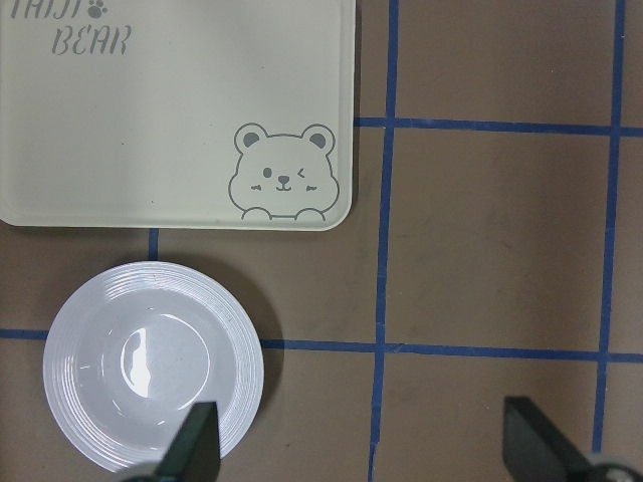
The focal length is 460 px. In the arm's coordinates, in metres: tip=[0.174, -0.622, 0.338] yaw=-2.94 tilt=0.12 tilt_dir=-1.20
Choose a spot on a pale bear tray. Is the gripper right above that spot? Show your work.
Pale bear tray: pixel (171, 111)
Spot straight below the gripper: (343, 302)
Offset right in the image ≈ -0.176 m
Offset up in the image ≈ 0.204 m
Image right, in the arm's axes = (cos(yaw), sin(yaw)) = (cos(-2.94), sin(-2.94)) = (-0.980, -0.200)
Image up, in the arm's axes = (-sin(yaw), cos(yaw)) = (0.200, -0.980)
Move = offset right * image right + offset up * image up = -0.176 * (-0.980, -0.200) + 0.204 * (0.200, -0.980) = (0.213, -0.165) m
Target = tip + move = (0.174, -0.622) + (0.213, -0.165) = (0.387, -0.787) m
Distance to move = sqrt(0.213^2 + (-0.165)^2) = 0.269 m
Lined up (within 0.02 m)? 0.269 >= 0.02, so no
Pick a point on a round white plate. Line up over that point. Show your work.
Round white plate: pixel (152, 366)
Spot straight below the gripper: (343, 302)
Offset right in the image ≈ -0.205 m
Offset up in the image ≈ -0.063 m
Image right, in the arm's axes = (cos(yaw), sin(yaw)) = (cos(-2.94), sin(-2.94)) = (-0.980, -0.200)
Image up, in the arm's axes = (-sin(yaw), cos(yaw)) = (0.200, -0.980)
Move = offset right * image right + offset up * image up = -0.205 * (-0.980, -0.200) + (-0.063) * (0.200, -0.980) = (0.188, 0.103) m
Target = tip + move = (0.174, -0.622) + (0.188, 0.103) = (0.362, -0.519) m
Distance to move = sqrt(0.188^2 + 0.103^2) = 0.214 m
Lined up already (within 0.02 m)? 0.214 >= 0.02, so no
